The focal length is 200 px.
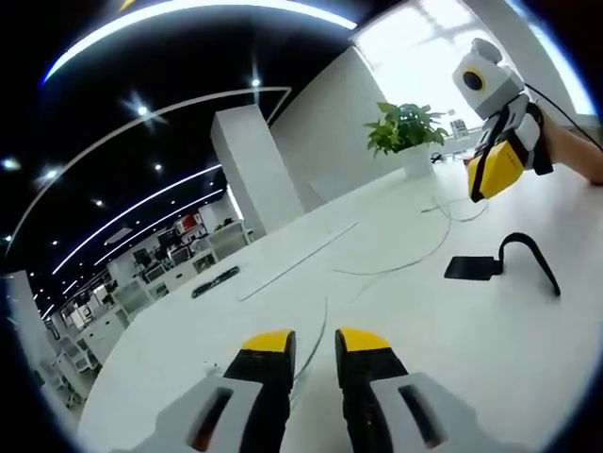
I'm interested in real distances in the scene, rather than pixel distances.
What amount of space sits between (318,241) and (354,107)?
7.862ft

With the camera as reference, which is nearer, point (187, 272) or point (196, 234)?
point (187, 272)

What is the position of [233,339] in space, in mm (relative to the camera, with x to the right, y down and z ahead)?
(-85, 111, 186)

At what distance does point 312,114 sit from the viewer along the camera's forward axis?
8.480ft

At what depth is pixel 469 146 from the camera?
1.348 meters

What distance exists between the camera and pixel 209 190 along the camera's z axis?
4.304 metres

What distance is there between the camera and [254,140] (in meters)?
2.435

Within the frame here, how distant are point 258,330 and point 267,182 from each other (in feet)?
8.264

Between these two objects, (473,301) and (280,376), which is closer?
(280,376)

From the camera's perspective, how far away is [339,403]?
0.079 metres

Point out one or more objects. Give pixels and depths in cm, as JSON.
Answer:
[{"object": "white desk", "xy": [452, 349], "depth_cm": 7.5}]

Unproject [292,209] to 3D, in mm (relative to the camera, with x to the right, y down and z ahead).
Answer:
(-246, -391, 2675)

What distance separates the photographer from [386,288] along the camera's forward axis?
166 millimetres

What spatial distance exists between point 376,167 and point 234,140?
74.69 inches

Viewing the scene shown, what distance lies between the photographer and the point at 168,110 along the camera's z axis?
159.6 centimetres

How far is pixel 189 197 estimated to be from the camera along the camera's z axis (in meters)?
4.167

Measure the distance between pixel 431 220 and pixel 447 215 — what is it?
0.026 m

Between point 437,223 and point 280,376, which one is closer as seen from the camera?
point 280,376
